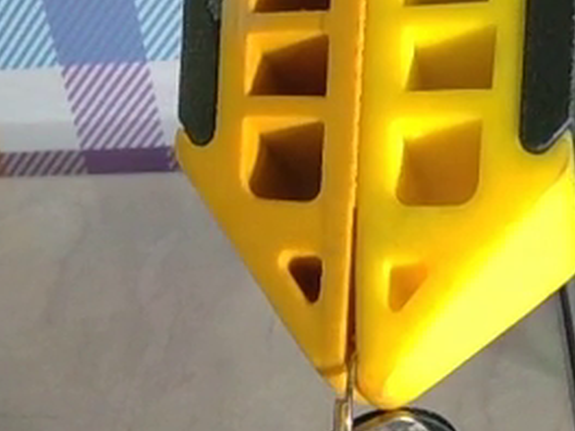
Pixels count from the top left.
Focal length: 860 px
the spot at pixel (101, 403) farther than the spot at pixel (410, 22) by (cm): 41.8
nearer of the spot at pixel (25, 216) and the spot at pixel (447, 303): spot at pixel (447, 303)
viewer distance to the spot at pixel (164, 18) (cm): 77.7
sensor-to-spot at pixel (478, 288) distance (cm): 9.6
